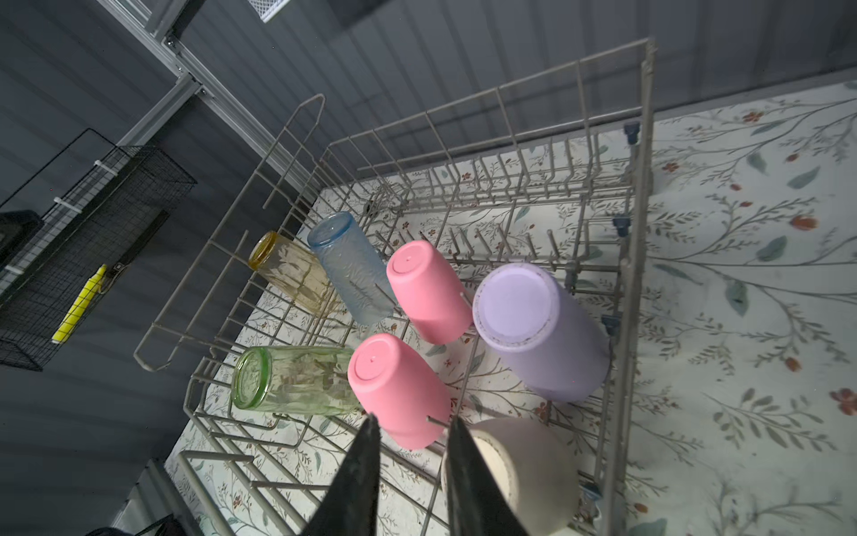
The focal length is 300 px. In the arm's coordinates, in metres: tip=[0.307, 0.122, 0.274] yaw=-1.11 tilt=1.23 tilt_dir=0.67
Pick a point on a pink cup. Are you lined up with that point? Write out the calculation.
Pink cup: pixel (397, 386)
Spot straight below the gripper: (521, 479)
Error right in the image ≈ -0.091 m
Error up in the image ≈ 0.070 m
Image right, in the arm's axes = (cos(yaw), sin(yaw)) = (cos(-1.11), sin(-1.11)) = (0.445, -0.896)
Image up, in the arm's axes = (-sin(yaw), cos(yaw)) = (0.896, 0.445)
Move = error right × image right + error up × image up = -0.091 × (0.445, -0.896) + 0.070 × (0.896, 0.445) = (0.022, 0.113) m
New position = tip + move = (0.307, 0.122) + (0.022, 0.113) = (0.329, 0.235) m
Distance to move = √(0.022² + 0.113²) = 0.115 m
Lined up (within 0.02 m)? 0.115 ≥ 0.02, so no
